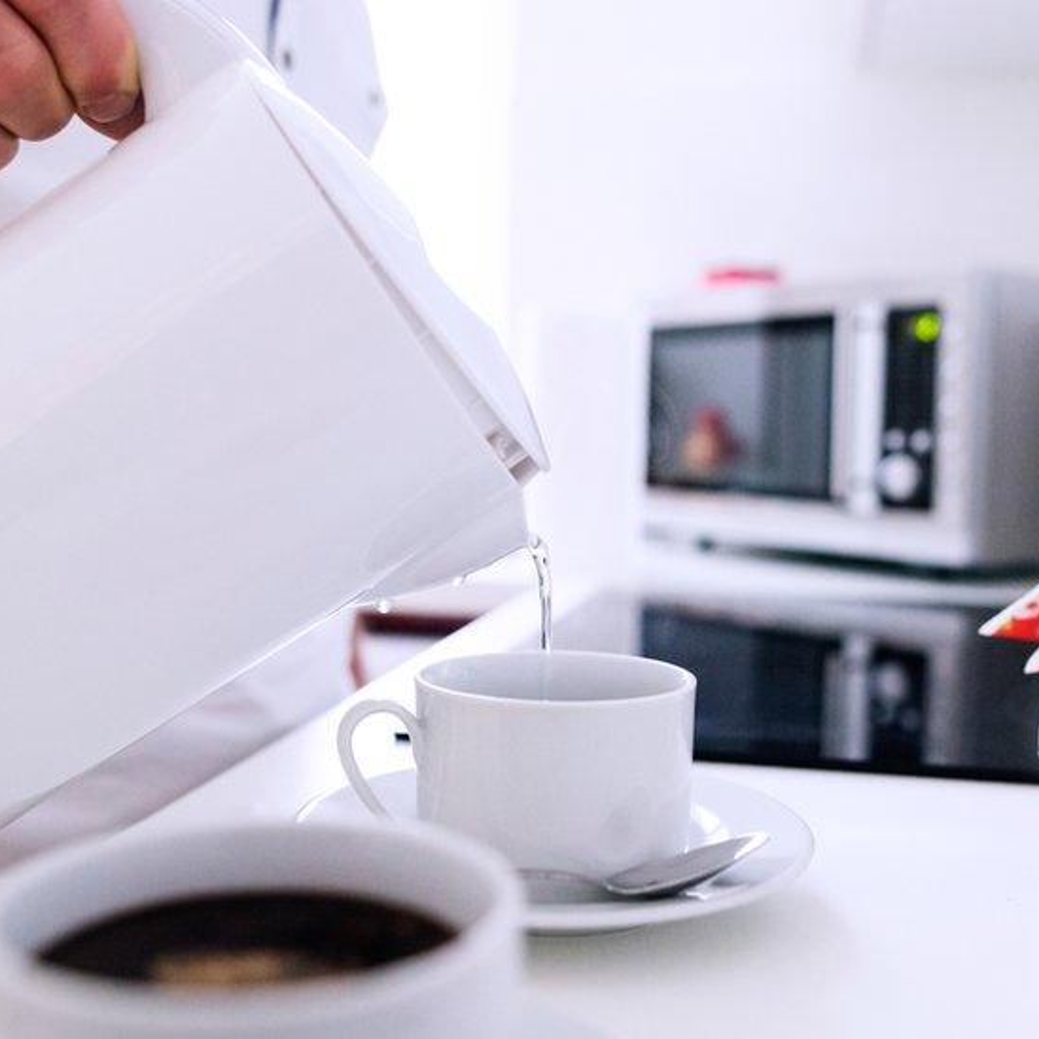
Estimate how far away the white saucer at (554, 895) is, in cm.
45.0
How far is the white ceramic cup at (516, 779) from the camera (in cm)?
42.0
